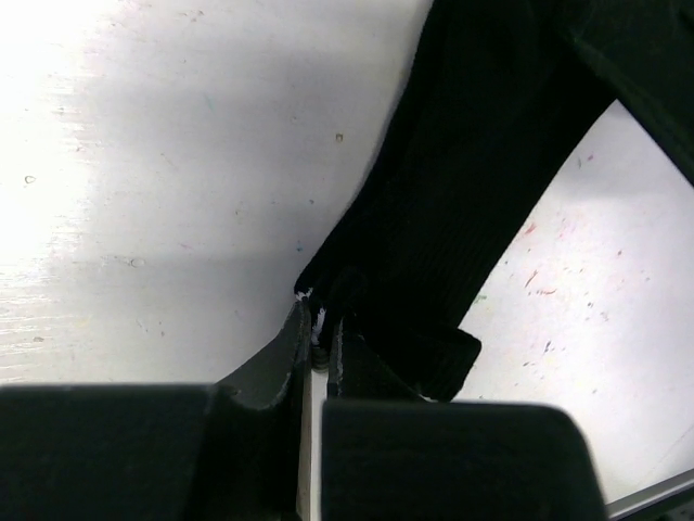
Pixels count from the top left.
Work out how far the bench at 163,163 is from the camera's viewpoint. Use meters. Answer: 0.122 meters
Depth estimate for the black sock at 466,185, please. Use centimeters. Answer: 16.5 centimeters
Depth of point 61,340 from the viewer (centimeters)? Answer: 12.9 centimeters
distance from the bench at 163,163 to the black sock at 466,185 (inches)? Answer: 4.3 inches
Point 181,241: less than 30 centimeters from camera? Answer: yes
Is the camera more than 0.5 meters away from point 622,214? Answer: no
